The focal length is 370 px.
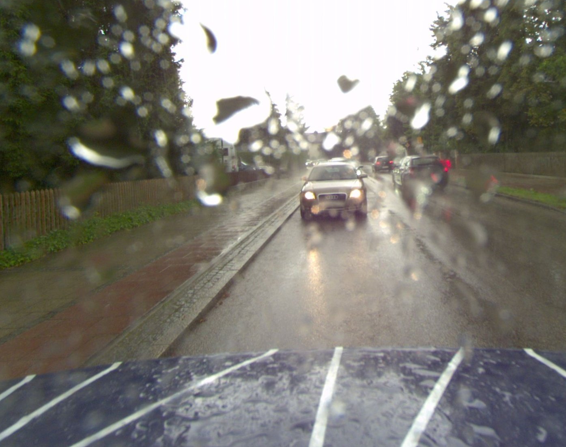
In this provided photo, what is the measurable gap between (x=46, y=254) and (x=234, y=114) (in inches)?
1328

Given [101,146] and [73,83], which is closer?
[73,83]

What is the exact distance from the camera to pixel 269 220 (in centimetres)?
991

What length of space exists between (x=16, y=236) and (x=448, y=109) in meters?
23.8

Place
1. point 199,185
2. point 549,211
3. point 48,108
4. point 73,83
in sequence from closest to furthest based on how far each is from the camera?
point 48,108, point 73,83, point 549,211, point 199,185

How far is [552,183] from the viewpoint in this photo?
1315 centimetres

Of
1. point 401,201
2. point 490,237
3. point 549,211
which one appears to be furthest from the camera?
point 401,201

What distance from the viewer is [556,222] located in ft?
24.4

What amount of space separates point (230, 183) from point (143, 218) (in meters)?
7.75

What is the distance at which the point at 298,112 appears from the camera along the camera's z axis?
159ft

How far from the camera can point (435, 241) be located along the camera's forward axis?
680 cm

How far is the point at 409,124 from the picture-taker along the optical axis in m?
41.2

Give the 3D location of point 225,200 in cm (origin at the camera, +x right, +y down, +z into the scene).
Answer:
(-220, -101, 1577)

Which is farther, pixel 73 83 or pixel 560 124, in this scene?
pixel 560 124

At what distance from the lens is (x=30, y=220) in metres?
6.81

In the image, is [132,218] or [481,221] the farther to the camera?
[132,218]

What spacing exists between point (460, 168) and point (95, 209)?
23.1 metres

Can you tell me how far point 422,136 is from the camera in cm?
4054

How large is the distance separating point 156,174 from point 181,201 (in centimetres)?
116

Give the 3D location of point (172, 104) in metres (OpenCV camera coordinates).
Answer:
(-3.76, -4.19, 13.17)

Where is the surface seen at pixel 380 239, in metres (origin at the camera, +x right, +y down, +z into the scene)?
(2.01, 0.32, 7.36)

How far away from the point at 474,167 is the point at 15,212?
22280 mm

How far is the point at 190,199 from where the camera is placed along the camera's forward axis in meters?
13.1
